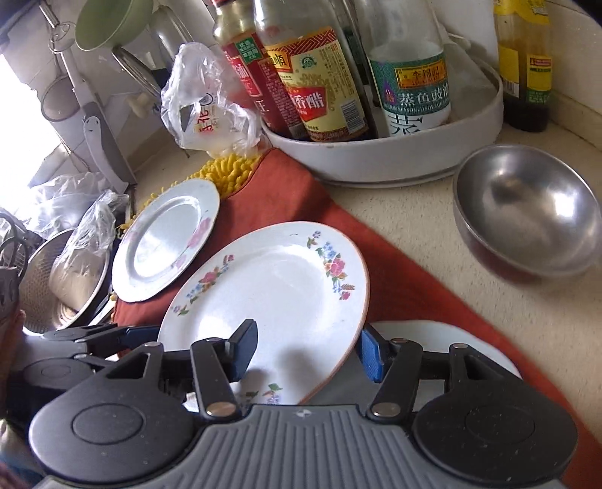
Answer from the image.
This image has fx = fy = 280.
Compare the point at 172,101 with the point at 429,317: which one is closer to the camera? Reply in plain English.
The closer one is the point at 429,317.
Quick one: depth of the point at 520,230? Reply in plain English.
The depth is 15.1 centimetres.
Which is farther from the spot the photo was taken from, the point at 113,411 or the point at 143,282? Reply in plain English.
It's the point at 143,282.
